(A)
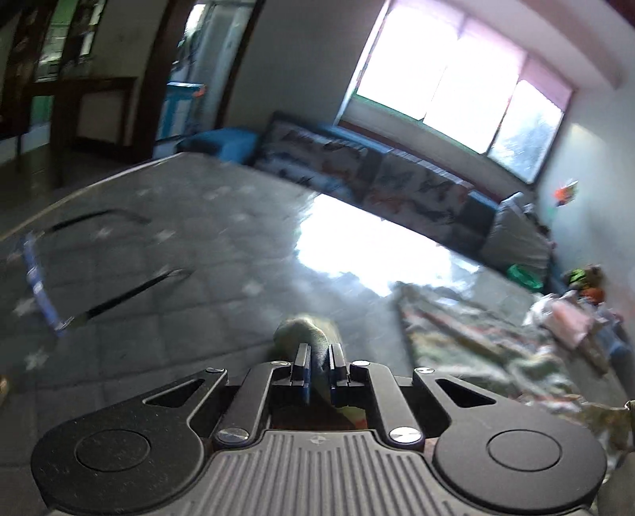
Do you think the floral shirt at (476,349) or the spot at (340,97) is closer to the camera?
floral shirt at (476,349)
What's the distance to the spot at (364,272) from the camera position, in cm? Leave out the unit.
40.1
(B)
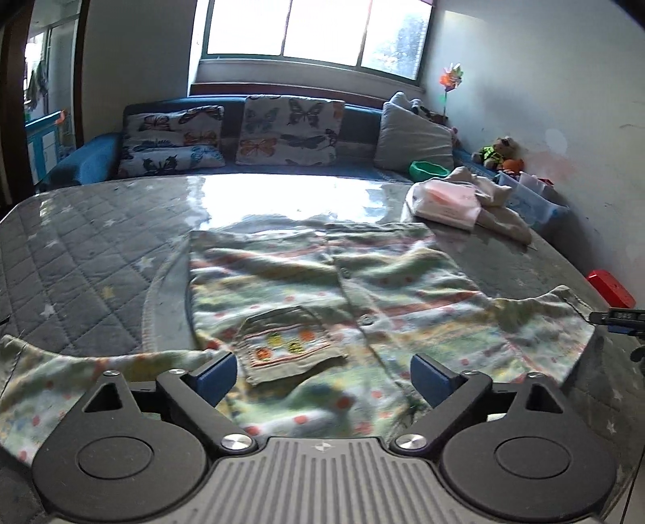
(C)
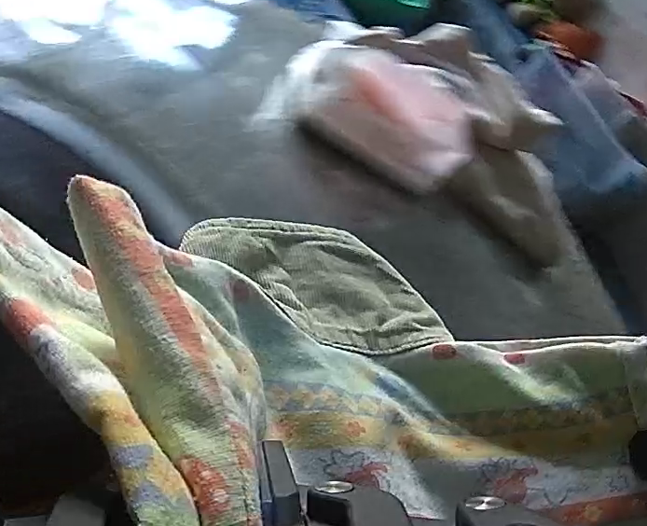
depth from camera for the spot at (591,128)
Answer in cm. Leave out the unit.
163.0
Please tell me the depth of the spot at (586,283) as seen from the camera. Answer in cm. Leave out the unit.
68.2
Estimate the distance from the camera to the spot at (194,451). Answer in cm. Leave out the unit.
11.9
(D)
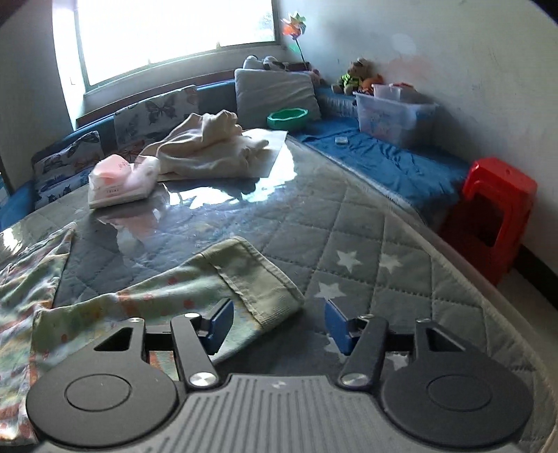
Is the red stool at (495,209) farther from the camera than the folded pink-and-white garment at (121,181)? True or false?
true
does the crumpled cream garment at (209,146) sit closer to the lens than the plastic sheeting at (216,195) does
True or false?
false
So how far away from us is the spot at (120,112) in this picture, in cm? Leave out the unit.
138.3
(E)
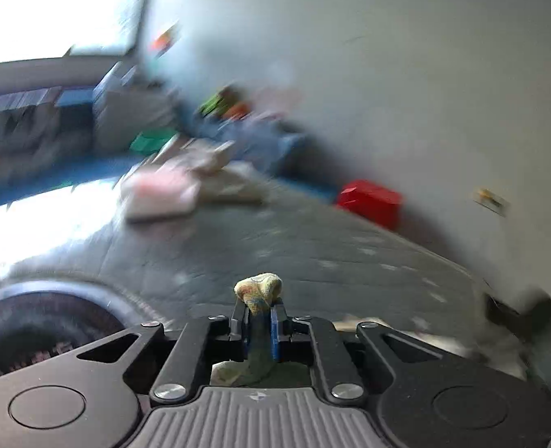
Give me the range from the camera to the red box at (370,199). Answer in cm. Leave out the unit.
143.6
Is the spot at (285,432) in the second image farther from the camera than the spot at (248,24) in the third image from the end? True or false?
false
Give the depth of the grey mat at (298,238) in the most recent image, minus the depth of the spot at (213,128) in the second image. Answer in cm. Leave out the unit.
-102.5
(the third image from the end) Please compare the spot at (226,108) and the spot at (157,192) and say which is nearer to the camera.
spot at (157,192)
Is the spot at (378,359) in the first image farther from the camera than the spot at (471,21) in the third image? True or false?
false
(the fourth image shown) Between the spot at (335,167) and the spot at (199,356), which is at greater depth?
spot at (335,167)
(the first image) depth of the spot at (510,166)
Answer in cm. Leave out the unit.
243.2
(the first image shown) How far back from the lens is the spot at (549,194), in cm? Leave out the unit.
218.0
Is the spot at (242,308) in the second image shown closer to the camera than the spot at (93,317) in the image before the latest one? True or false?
false
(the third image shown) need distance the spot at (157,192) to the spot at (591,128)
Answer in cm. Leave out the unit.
151.7
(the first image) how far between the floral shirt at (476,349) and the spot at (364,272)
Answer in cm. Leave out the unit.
18.5
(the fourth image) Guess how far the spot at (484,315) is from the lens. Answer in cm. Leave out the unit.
15.7
